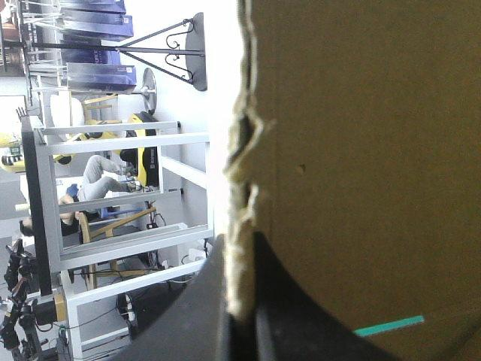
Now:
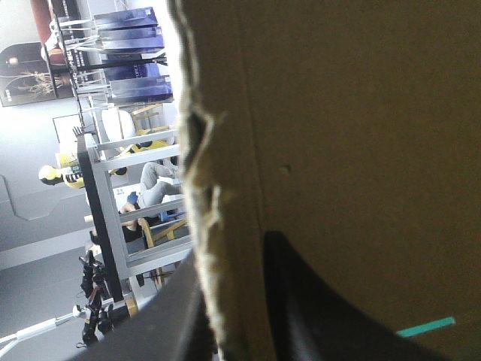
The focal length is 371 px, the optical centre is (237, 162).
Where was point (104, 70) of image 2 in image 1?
[61, 50]
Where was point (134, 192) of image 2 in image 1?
[74, 185]
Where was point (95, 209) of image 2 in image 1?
[34, 195]
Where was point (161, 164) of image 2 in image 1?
[107, 158]
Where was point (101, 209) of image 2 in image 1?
[41, 196]
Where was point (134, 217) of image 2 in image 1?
[73, 210]
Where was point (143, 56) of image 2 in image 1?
[104, 43]
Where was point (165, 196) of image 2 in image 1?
[109, 192]
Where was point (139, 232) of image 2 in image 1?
[75, 226]
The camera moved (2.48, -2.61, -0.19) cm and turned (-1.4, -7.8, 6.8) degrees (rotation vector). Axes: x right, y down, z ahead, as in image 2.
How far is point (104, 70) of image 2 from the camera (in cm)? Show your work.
In image 1: (61, 50)
Lens distortion: small
Without the rotation = (61, 50) rotated by (1.4, 7.8, -6.8) degrees = (107, 64)
Parallax in y = 64 − 70 = -6 px, too small to triangulate
Estimated depth ≈ 210.7 cm
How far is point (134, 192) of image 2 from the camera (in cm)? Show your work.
In image 1: (74, 185)
Lens distortion: small
Without the rotation = (74, 185) rotated by (1.4, 7.8, -6.8) degrees = (134, 190)
Parallax in y = 190 − 192 = -2 px, too small to triangulate
Estimated depth ≈ 374.1 cm
